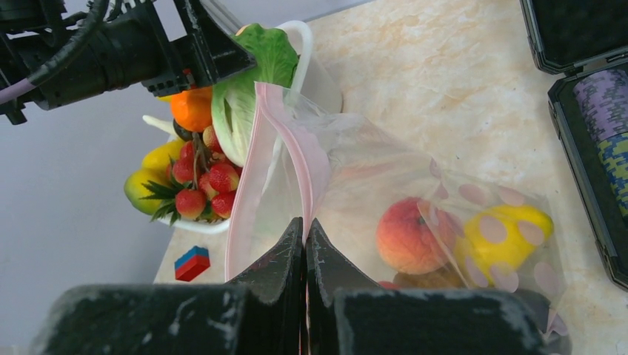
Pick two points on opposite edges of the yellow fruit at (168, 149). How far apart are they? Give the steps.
Actual span ~ 6.9 cm
Edges: (148, 168), (181, 139)
Apparent span = sqrt((181 - 148)**2 + (168 - 139)**2) = 44 px
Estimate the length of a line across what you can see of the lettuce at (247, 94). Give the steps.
Actual span ~ 18.4 cm
Edges: (224, 153), (275, 28)
Apparent span = sqrt((275 - 224)**2 + (153 - 28)**2) = 135 px
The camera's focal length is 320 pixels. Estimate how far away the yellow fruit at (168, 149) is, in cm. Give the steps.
Distance from the camera = focal length * actual span / apparent span = 320 * 6.9 / 44 = 50.2 cm
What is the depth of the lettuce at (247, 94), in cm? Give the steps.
Distance from the camera = focal length * actual span / apparent span = 320 * 18.4 / 135 = 43.6 cm
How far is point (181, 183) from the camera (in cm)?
43.7
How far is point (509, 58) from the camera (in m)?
0.423
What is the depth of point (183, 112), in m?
0.455
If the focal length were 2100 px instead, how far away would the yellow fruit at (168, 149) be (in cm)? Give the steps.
Distance from the camera = focal length * actual span / apparent span = 2100 * 6.9 / 44 = 329.3 cm
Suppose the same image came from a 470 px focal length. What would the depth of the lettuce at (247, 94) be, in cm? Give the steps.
Distance from the camera = focal length * actual span / apparent span = 470 * 18.4 / 135 = 64.1 cm
